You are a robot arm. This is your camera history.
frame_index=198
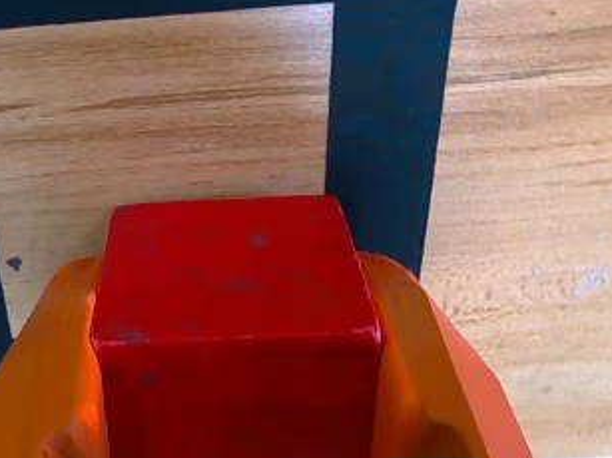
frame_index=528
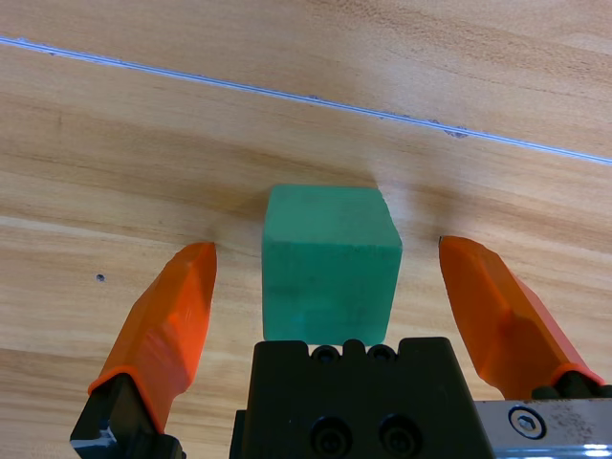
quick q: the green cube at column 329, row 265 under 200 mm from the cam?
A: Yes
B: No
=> A
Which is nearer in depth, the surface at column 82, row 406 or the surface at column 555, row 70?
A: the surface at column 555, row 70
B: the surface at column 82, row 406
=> A
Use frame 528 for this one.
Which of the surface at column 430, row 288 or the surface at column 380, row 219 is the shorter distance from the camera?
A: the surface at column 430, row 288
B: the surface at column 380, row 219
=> B
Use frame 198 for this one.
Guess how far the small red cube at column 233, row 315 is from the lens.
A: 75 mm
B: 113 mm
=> B
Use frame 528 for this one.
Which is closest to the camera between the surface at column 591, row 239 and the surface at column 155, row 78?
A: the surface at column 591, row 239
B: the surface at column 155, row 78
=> B
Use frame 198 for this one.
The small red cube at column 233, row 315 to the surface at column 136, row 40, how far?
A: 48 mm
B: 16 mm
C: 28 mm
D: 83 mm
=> A
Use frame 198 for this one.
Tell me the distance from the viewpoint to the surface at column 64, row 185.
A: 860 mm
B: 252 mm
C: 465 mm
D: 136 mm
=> D
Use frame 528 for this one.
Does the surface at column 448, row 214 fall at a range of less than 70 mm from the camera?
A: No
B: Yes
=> A
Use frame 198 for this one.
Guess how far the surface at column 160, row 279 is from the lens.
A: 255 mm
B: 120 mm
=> B
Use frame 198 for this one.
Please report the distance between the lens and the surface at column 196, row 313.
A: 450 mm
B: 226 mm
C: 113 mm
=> C
